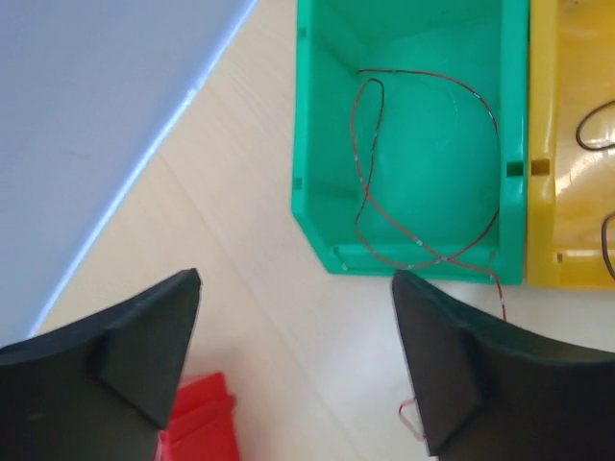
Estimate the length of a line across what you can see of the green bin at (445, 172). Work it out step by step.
Physical size ~ 12.2 cm
Edge pixels: (295, 139), (526, 142)
Apparent size = sqrt((526 - 295)**2 + (142 - 139)**2) = 231 px
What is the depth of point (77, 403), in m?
0.073
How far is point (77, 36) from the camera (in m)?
0.289
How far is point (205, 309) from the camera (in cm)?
36.5
